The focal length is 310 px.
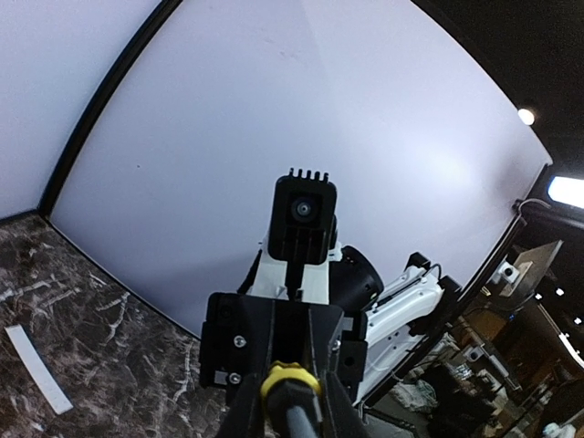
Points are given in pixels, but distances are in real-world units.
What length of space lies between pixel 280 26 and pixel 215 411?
78.7 cm

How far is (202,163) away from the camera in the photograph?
2.127 feet

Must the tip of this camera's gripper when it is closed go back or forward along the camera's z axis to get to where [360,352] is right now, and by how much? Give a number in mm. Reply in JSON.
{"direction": "forward", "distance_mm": 85}

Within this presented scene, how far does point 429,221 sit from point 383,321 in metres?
0.428

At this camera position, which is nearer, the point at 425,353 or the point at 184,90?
the point at 184,90

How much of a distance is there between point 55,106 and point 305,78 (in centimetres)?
52.6

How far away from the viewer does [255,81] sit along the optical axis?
620 millimetres

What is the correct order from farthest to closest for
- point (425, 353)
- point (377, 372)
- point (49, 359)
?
point (425, 353) → point (377, 372) → point (49, 359)

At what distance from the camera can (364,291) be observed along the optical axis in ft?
0.840

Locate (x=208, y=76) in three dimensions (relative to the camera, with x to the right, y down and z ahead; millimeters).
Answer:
(-164, -311, 615)

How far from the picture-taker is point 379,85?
62.7 cm

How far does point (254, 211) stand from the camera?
2.197ft

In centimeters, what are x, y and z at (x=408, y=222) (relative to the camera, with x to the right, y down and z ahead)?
(28.6, 0.4, 68.5)

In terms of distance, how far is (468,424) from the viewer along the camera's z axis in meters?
2.464

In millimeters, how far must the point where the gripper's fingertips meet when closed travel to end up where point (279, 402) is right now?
20

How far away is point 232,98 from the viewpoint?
625mm

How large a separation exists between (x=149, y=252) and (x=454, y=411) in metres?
3.511

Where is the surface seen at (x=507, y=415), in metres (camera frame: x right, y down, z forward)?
(2.783, 2.432, 2.670)

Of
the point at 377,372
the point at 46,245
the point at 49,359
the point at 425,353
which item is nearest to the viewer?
the point at 49,359

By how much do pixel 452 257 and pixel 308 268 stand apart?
0.659 metres

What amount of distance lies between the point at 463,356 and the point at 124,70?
120.0cm

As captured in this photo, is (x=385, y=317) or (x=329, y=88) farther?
(x=329, y=88)

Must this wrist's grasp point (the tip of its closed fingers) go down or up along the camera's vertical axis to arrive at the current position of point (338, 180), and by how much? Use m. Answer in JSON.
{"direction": "up", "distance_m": 0.140}

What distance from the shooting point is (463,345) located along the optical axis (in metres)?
0.818

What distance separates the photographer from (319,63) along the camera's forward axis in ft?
2.021

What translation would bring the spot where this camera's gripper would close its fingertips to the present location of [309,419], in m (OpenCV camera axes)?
(0.004, -0.006, -0.027)

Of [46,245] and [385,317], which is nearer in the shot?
[385,317]
